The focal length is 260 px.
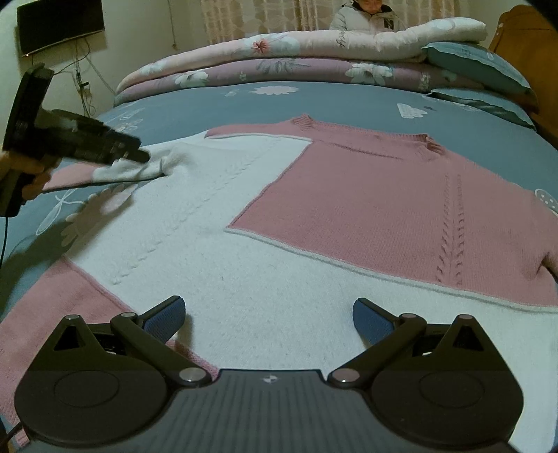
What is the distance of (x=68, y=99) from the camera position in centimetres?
124.0

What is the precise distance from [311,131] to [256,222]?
21.1cm

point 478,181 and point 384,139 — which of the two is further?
point 384,139

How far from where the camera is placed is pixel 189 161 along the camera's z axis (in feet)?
1.032

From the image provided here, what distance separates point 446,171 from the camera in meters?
0.250

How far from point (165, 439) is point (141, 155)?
31.4 centimetres

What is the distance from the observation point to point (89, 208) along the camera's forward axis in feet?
0.936

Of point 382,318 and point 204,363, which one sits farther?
point 204,363

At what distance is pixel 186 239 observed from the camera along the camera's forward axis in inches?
8.19

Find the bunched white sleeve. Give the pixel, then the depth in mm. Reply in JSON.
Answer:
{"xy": [139, 171], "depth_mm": 320}

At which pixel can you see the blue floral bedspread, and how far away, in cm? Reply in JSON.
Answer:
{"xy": [348, 101], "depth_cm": 52.1}

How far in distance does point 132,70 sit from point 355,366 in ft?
8.254

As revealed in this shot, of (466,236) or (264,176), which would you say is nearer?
(466,236)

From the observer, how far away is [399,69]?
2.195 feet

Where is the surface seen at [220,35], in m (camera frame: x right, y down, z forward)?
(-0.511, -2.092, 2.018)

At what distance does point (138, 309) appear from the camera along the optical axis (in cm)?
15.9

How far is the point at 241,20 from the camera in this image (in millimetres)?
1836

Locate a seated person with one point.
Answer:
[366,17]

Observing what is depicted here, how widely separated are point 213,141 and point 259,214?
0.684ft

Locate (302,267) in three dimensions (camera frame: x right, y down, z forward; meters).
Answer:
(0.022, 0.019, 0.173)
